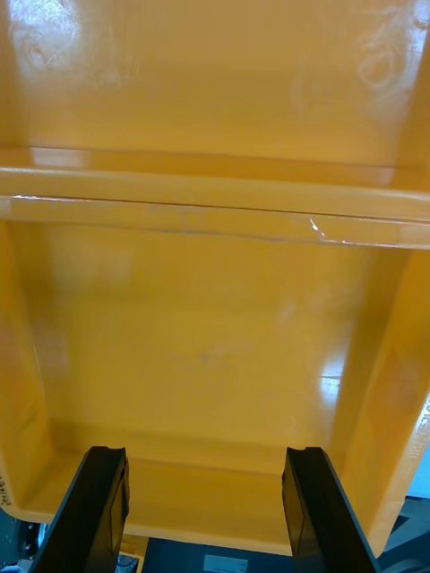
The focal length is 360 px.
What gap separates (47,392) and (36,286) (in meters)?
0.12

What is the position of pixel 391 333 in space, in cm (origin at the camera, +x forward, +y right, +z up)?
(27.7, 14.5, -3.7)

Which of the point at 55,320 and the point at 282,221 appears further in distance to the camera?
the point at 55,320

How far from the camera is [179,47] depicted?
8.42 inches

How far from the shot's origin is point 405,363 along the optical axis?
258mm

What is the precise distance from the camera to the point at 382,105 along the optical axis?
0.713 feet

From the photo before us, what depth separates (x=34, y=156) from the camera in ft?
0.71

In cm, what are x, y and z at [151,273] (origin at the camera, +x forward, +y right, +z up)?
(28.0, -4.4, 1.0)

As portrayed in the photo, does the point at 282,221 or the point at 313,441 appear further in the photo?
the point at 313,441

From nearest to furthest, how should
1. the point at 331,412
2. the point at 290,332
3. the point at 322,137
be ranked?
the point at 322,137
the point at 290,332
the point at 331,412

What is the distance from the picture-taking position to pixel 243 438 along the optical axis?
345 millimetres

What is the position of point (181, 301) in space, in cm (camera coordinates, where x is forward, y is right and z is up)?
(28.8, -2.1, -1.2)

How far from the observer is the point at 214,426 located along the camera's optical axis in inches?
13.45

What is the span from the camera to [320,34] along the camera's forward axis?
8.06 inches

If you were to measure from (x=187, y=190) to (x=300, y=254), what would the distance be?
0.11 m

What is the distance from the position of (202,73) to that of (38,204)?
12.8 cm

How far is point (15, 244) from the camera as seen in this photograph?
0.28 m

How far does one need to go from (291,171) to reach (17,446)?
12.72 inches

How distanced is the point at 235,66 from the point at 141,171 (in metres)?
0.09

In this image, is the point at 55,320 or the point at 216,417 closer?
the point at 55,320

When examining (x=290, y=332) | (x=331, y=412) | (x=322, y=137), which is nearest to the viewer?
(x=322, y=137)

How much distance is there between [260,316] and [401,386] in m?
0.12

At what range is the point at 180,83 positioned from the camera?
0.729 feet
